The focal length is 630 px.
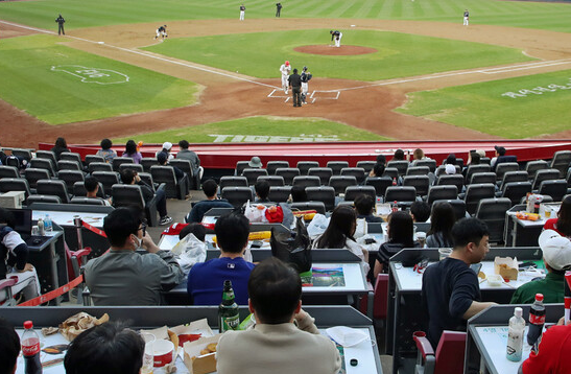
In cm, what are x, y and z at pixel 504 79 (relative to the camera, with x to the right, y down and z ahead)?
(1020, -499, 2847)

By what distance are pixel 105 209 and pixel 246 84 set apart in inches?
696

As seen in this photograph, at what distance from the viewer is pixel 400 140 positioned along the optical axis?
20170mm

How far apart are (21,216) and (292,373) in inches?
251

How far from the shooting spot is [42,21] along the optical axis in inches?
1976

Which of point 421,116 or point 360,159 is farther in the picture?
point 421,116

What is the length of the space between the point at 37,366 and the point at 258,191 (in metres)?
6.28

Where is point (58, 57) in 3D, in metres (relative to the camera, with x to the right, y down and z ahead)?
(-11.57, -6.67, 33.95)

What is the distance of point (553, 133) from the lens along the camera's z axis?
20690mm

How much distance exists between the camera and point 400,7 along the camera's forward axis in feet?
194

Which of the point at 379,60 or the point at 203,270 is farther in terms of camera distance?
the point at 379,60

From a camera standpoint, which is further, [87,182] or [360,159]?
[360,159]

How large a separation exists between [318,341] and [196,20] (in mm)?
48431

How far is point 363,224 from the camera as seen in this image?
8.95 m

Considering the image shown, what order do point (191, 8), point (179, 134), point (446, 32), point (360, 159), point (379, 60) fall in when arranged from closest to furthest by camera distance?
point (360, 159) < point (179, 134) < point (379, 60) < point (446, 32) < point (191, 8)

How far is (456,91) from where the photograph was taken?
26.2 meters

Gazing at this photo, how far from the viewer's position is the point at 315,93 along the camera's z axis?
26.0 meters

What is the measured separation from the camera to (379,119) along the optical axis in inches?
881

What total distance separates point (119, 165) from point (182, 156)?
1.49m

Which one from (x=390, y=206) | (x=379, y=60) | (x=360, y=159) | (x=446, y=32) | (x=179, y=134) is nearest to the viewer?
(x=390, y=206)

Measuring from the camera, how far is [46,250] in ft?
30.7

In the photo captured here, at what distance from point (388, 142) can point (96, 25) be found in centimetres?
3409

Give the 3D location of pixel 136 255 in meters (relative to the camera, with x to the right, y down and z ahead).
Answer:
(-1.44, 0.66, 6.42)
